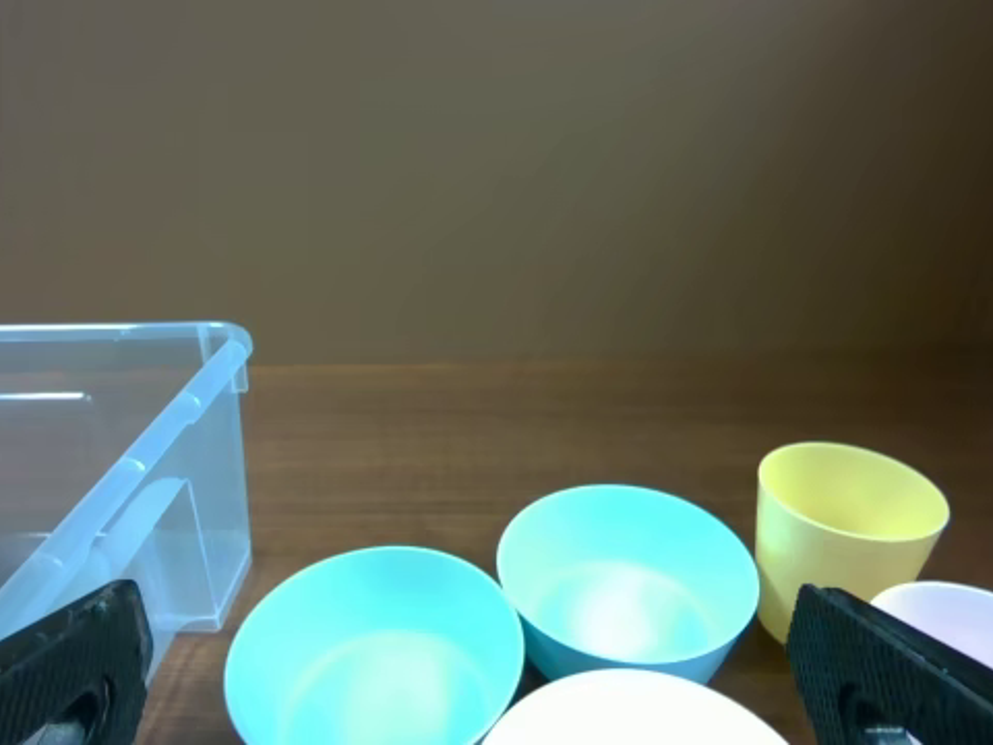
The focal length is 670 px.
[request] I need to line up with the container @ x=63, y=425. How far sideways?
(A) right by 9.0 inches
(B) left by 9.0 inches
[reply] B
[request] Where does the blue bowl @ x=375, y=659 lie vertically with respect to the gripper's line of approach, according to the wrist camera?
(A) down by 7.3 inches
(B) up by 7.3 inches
[reply] A
[request] Would the hand remain short of the blue bowl @ x=375, y=659 following a 4 inches forward move along its axis?
(A) No
(B) Yes
[reply] B
[request] Tell the distance of the fingers tips to the yellow cup.
(A) 6.4 inches
(B) 12.1 inches
[reply] B
[request] how much do we shift the wrist sideways to center the fingers on the blue bowl @ x=375, y=659
(A) left by 2.1 inches
(B) right by 2.1 inches
[reply] A
[request] Report the distance the container @ x=63, y=425 lies ahead of the fingertips along the gripper's heading.
(A) 3.6 inches
(B) 5.8 inches
(C) 9.4 inches
[reply] C
